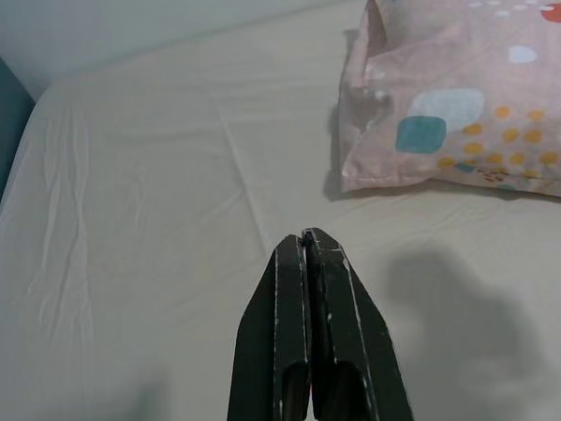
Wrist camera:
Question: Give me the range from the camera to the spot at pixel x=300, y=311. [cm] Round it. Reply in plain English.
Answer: The camera sees the spot at pixel x=300, y=311 at a depth of 8cm.

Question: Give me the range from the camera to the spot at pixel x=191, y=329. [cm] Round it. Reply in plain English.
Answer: The camera sees the spot at pixel x=191, y=329 at a depth of 44cm.

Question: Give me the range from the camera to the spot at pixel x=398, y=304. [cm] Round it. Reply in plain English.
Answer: The camera sees the spot at pixel x=398, y=304 at a depth of 40cm.

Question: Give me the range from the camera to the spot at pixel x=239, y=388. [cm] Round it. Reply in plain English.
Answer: The camera sees the spot at pixel x=239, y=388 at a depth of 6cm.

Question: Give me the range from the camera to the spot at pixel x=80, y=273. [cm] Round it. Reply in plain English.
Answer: The camera sees the spot at pixel x=80, y=273 at a depth of 51cm.

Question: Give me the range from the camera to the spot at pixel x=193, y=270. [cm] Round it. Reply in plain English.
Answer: The camera sees the spot at pixel x=193, y=270 at a depth of 48cm.

